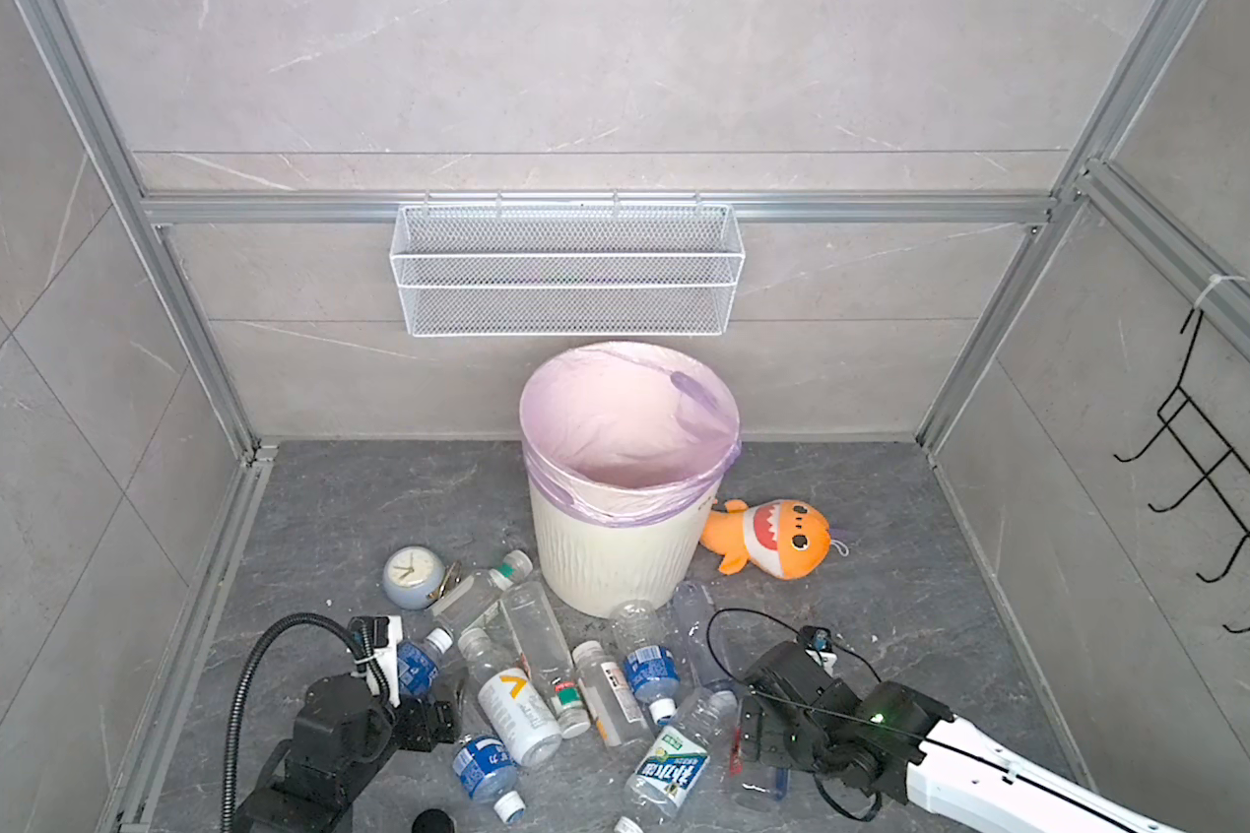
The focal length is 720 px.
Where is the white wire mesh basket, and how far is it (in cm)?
(459, 262), 92.2 cm
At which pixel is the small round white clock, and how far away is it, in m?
(412, 572), 1.008 m
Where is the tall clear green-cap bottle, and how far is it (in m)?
(528, 610), 1.014 m
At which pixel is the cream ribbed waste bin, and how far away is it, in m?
(587, 563), 0.900 m
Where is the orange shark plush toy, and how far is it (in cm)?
(784, 540), 99.1 cm
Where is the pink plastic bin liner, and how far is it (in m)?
(617, 434), 1.029 m
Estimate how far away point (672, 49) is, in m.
0.798
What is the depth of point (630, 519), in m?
0.804
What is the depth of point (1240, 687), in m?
0.723
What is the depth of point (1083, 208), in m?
0.916
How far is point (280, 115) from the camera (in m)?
0.855
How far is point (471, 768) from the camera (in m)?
0.821
